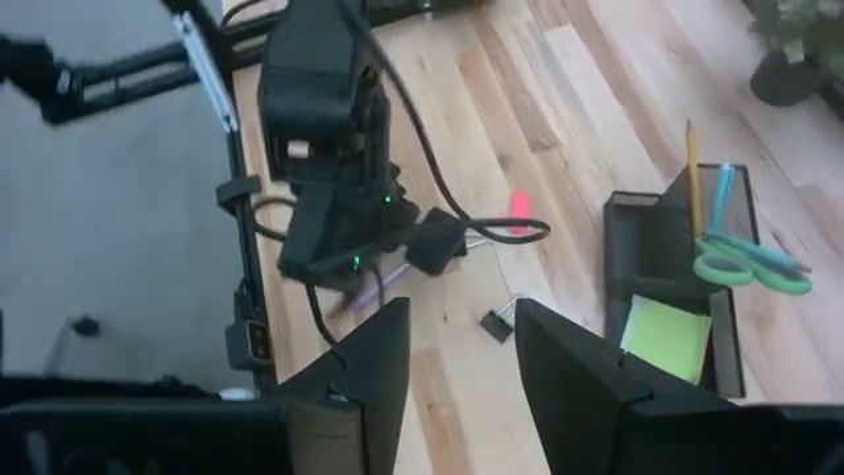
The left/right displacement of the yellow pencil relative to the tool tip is 241 mm to the right.
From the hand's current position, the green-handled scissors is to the right.
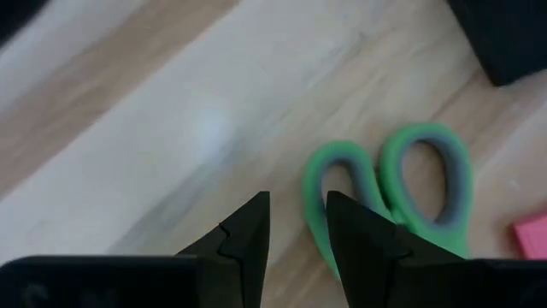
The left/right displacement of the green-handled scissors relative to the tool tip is 62 mm to the right.
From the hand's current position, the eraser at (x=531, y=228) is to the right.
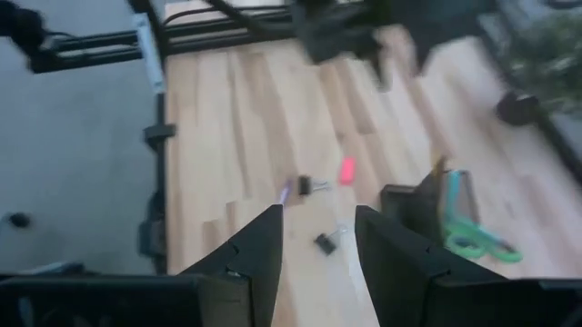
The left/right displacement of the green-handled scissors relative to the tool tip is 212 mm to the right.
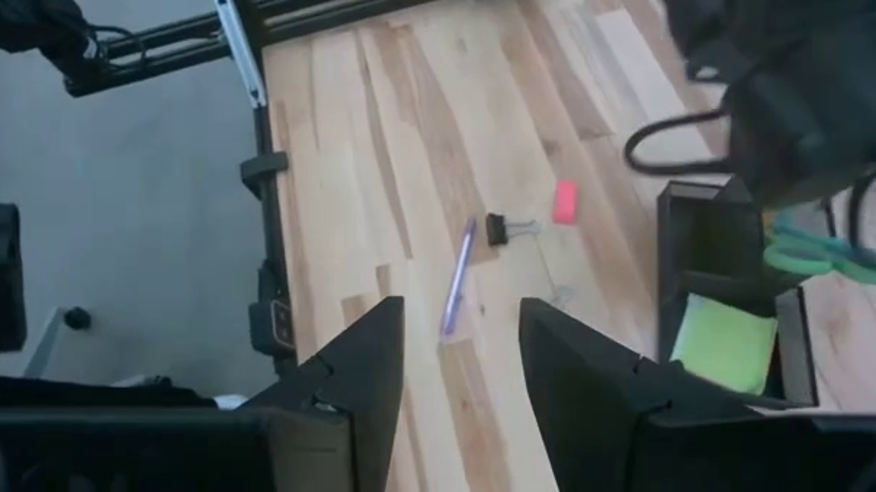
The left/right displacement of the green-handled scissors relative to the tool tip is 263 mm to the right.
